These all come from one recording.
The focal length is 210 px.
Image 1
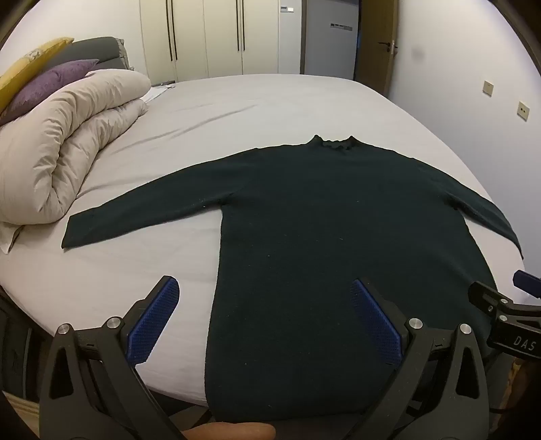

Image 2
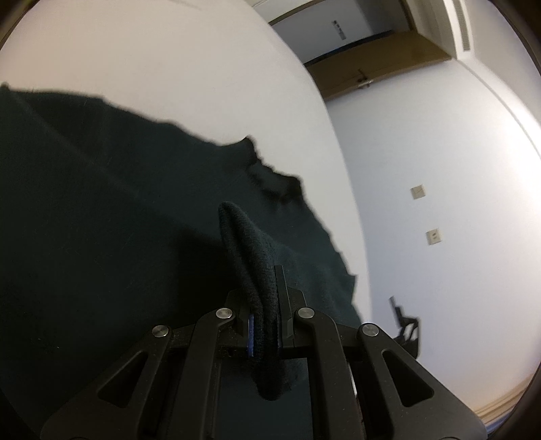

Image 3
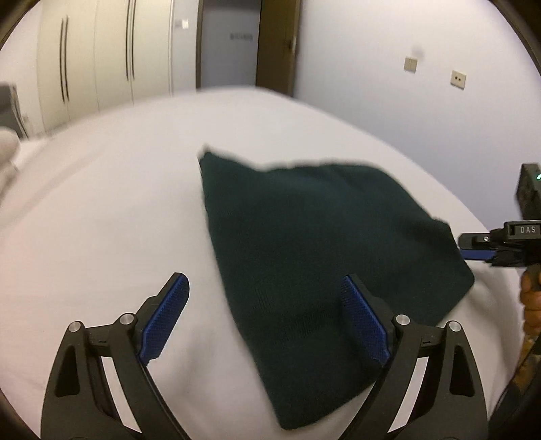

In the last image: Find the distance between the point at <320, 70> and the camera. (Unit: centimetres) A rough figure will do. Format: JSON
{"answer_cm": 172}
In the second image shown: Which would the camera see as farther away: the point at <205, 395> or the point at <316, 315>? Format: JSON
{"answer": "point at <316, 315>"}
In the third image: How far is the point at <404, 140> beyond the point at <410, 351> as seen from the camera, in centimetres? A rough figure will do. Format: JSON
{"answer_cm": 110}
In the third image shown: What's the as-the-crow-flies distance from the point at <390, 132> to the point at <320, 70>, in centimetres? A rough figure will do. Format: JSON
{"answer_cm": 109}
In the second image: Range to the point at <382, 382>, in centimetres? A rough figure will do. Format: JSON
{"answer_cm": 4}
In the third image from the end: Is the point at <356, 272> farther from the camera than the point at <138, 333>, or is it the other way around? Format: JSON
{"answer": "point at <356, 272>"}
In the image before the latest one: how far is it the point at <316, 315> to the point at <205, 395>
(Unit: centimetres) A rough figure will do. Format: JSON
{"answer_cm": 6}
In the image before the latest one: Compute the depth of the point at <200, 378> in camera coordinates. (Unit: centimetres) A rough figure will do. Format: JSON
{"answer_cm": 5}
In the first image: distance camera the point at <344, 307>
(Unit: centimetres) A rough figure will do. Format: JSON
{"answer_cm": 25}
